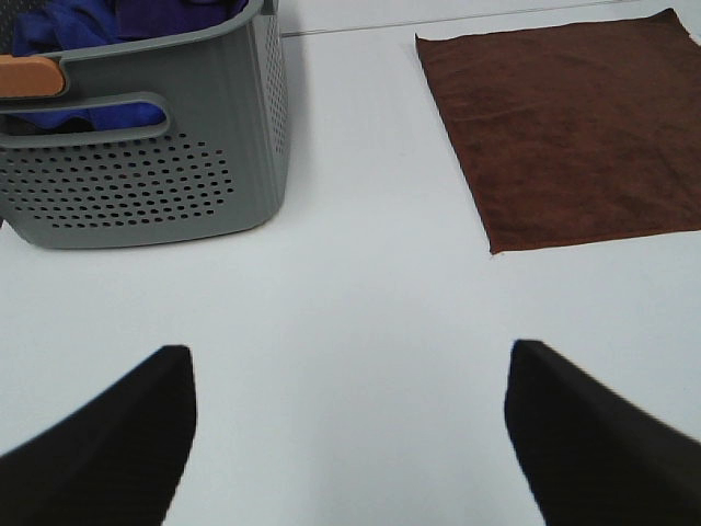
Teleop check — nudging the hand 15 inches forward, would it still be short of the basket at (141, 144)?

No.

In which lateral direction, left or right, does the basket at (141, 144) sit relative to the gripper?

In this image, the basket at (141, 144) sits on the gripper's left.

